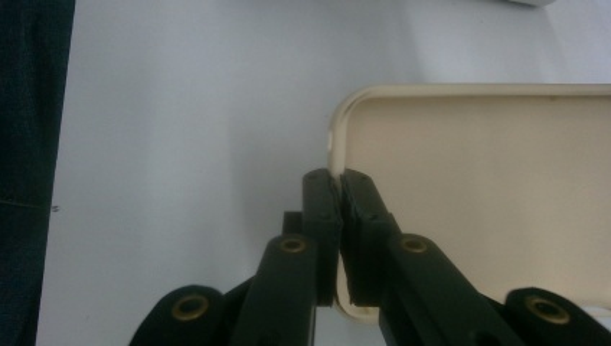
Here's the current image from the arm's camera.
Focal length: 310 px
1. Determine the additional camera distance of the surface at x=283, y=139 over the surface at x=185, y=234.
1.1 in
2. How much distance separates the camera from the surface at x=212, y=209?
6.4 in
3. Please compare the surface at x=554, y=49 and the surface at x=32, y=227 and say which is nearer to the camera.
the surface at x=32, y=227
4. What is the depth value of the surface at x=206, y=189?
6.5 in
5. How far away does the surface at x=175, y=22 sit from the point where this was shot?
7.4 in
